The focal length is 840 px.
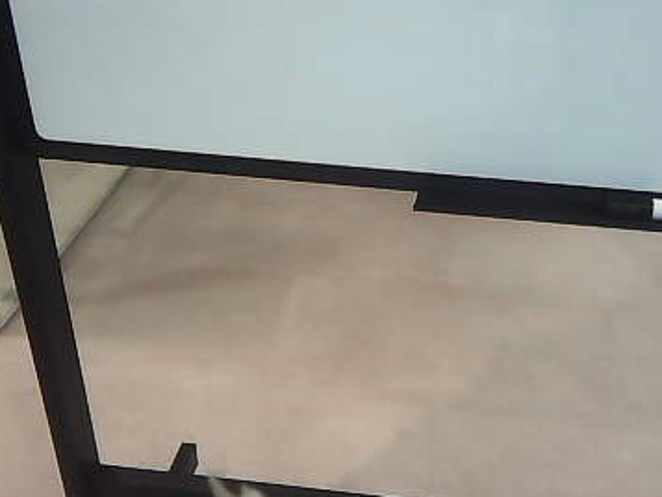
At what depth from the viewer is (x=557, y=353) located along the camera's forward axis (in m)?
1.494

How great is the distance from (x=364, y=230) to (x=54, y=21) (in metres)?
1.299

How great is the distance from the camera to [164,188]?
6.738ft

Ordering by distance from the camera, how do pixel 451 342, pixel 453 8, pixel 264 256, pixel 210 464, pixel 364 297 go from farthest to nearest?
pixel 264 256, pixel 364 297, pixel 451 342, pixel 210 464, pixel 453 8

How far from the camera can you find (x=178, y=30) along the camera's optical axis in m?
0.583

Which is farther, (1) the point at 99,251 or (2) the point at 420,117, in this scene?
(1) the point at 99,251

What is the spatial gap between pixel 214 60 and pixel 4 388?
3.472ft

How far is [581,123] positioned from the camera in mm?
565

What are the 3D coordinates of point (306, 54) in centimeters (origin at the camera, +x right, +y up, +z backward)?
(-1.7, 13.4, -57.5)

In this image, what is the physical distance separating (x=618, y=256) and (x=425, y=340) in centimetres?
50.1

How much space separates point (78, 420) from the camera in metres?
0.828

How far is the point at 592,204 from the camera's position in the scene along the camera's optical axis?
584mm

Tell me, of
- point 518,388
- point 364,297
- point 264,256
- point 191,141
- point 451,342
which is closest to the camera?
point 191,141

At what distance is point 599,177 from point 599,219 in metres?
0.031

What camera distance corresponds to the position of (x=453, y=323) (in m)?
1.576

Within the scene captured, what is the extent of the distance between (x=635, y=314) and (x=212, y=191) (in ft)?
3.294

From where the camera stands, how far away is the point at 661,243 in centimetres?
178.3

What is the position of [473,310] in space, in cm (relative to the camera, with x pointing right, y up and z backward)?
(27.3, -11.9, -160.7)

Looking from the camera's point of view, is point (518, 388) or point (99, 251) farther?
point (99, 251)

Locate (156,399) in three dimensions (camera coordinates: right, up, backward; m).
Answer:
(-0.290, -0.251, -1.429)

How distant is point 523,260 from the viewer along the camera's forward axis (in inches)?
68.63

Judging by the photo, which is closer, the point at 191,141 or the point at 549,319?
the point at 191,141

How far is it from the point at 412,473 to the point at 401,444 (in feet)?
0.196
